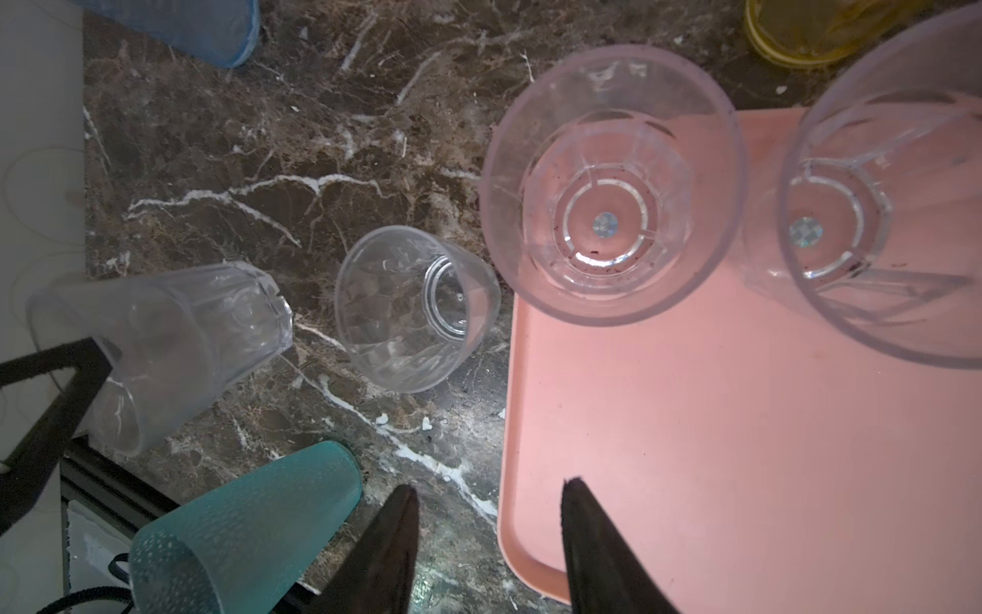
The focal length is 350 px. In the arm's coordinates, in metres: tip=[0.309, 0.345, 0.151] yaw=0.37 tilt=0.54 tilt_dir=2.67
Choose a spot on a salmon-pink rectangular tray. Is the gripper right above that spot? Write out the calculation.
Salmon-pink rectangular tray: pixel (775, 457)
Going straight down, the gripper lands at: (562, 376)
Offset right in the picture ≈ 0.111 m
Offset up in the picture ≈ -0.030 m
Picture right, in the arm's axes = (cos(yaw), sin(yaw)) = (cos(0.37), sin(0.37)) = (0.932, 0.362)
Picture up, in the arm's axes = (-sin(yaw), cos(yaw)) = (-0.362, 0.932)
Move = offset right × picture right + offset up × picture up = 0.111 × (0.932, 0.362) + (-0.030) × (-0.362, 0.932) = (0.114, 0.012) m
Target = tip + move = (0.309, 0.345) + (0.114, 0.012) = (0.423, 0.357) m
Distance to move = √(0.114² + 0.012²) = 0.115 m
Lined up (within 0.02 m)? 0.115 ≥ 0.02, so no
